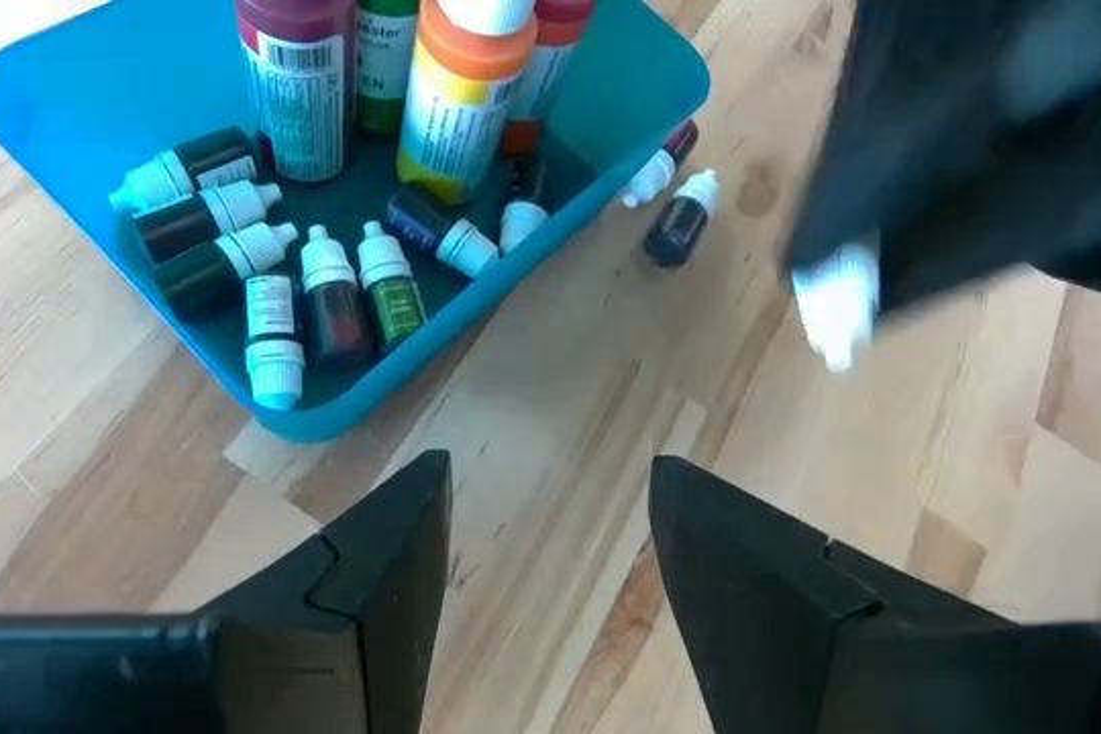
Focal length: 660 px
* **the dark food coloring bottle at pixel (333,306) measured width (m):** 0.018
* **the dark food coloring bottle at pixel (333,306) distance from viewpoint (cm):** 21.2
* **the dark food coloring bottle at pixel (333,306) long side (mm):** 44
